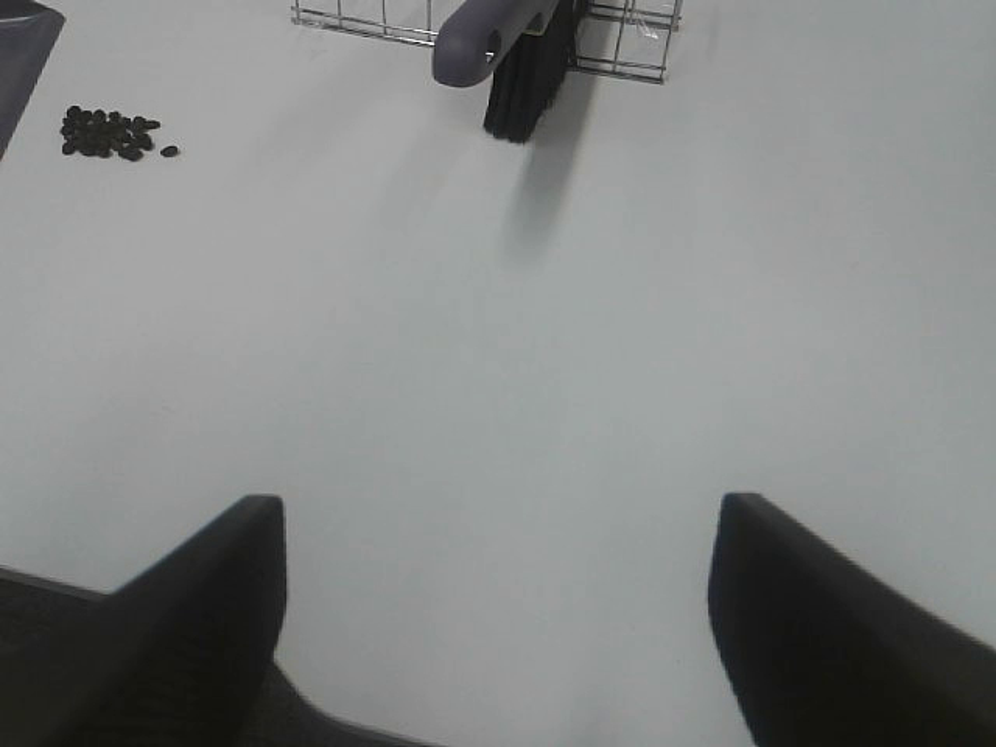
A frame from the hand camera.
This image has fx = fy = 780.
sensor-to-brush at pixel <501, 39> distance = 38.9 cm
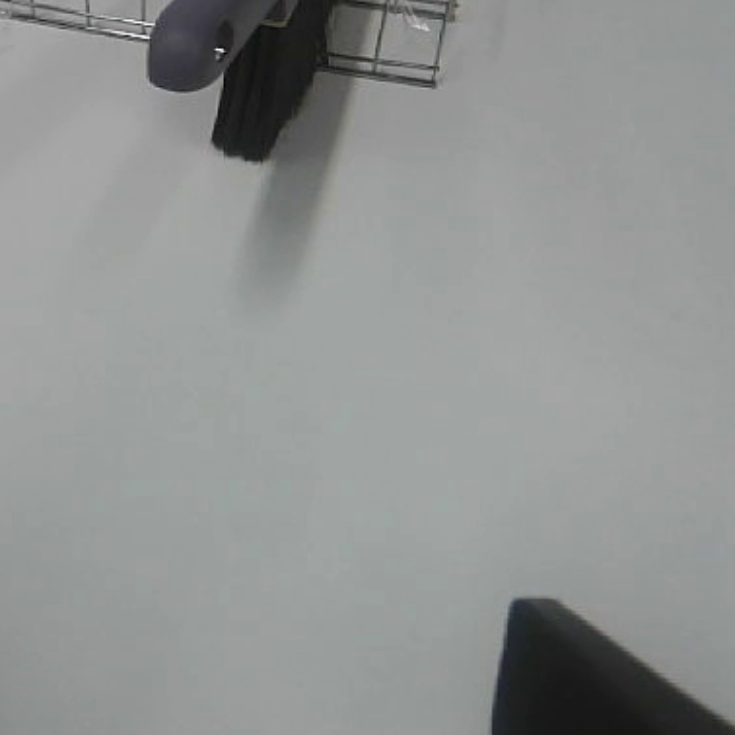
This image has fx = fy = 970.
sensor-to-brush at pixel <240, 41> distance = 39.5 cm
